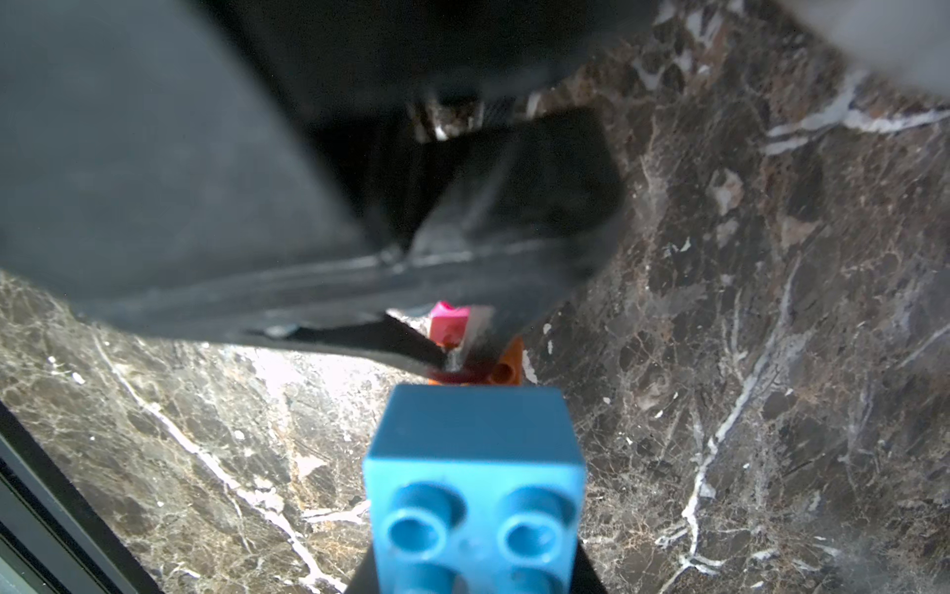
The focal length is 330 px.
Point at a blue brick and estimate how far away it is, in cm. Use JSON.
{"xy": [473, 467], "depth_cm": 4.7}
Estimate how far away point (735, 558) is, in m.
0.22
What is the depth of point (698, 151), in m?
0.12
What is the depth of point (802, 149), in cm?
12.3
